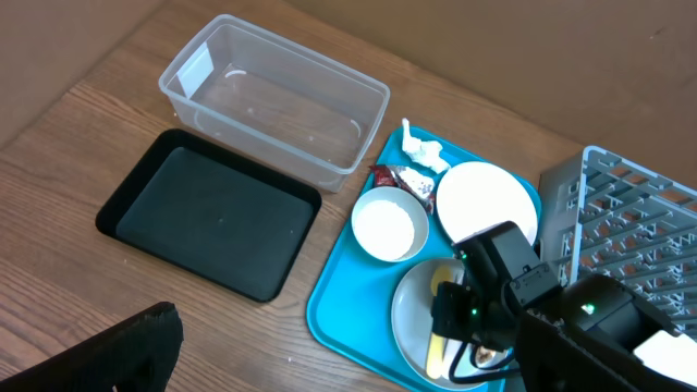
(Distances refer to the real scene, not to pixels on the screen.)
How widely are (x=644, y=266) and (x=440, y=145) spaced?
41.7 centimetres

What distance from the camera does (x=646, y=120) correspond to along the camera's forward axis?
63.8cm

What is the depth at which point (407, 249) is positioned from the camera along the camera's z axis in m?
0.552

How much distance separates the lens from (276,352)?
47.9 centimetres

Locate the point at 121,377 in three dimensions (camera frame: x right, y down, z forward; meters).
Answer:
(-0.047, 0.037, 0.072)

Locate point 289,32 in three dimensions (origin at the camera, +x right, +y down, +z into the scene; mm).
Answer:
(-124, -339, 724)

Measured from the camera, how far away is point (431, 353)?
1.658 ft

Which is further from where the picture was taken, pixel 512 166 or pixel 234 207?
pixel 512 166

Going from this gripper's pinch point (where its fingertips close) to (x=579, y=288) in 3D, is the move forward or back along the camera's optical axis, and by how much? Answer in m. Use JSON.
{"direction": "forward", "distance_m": 0.205}

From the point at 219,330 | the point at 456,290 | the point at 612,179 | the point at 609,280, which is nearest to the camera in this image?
the point at 609,280

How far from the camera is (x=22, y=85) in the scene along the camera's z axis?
51.7cm

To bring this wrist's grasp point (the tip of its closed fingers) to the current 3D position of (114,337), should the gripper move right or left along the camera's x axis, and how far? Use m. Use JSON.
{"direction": "left", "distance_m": 0.046}

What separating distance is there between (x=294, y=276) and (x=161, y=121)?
1.127 ft

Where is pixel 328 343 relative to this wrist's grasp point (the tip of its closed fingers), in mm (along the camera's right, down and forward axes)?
(-28, 167, 388)

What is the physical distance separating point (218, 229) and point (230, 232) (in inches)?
0.73

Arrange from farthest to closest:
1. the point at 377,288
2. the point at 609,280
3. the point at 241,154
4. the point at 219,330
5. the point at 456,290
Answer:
the point at 241,154
the point at 377,288
the point at 219,330
the point at 456,290
the point at 609,280

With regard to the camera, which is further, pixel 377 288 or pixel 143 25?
pixel 143 25

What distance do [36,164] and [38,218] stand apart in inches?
3.50

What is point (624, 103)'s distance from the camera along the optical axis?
63.1cm

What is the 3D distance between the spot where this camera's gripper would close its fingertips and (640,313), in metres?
0.290

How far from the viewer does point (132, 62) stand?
626mm

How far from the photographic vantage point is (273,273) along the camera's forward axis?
20.41 inches

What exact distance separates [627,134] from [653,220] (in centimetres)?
16.9

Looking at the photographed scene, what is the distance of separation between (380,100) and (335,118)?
0.333 ft

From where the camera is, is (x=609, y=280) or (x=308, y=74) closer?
(x=609, y=280)

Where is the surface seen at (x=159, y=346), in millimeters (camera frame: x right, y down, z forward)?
(-46, 36, 85)

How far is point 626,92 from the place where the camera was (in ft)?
2.010
